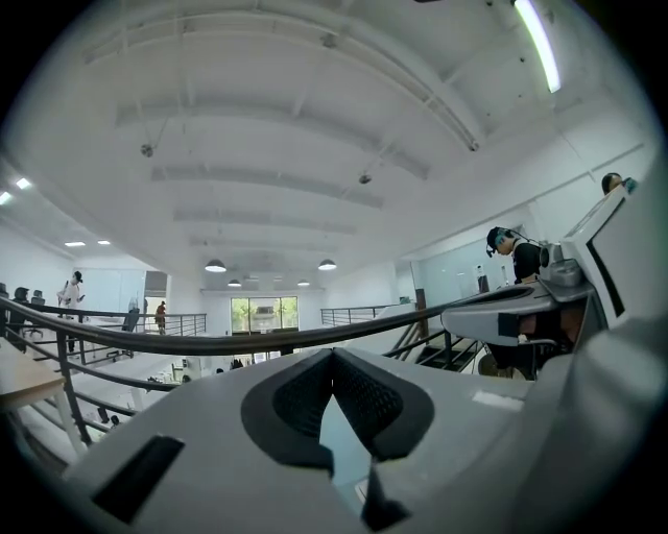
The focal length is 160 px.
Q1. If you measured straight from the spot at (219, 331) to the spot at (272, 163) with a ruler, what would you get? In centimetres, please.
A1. 626

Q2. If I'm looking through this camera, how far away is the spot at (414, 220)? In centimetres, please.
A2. 335

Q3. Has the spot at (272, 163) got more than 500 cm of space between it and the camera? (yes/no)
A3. no

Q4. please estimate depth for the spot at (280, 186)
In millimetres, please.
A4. 3012

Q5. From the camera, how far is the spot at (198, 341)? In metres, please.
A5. 0.50

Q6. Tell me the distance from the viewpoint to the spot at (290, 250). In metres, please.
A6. 5.70

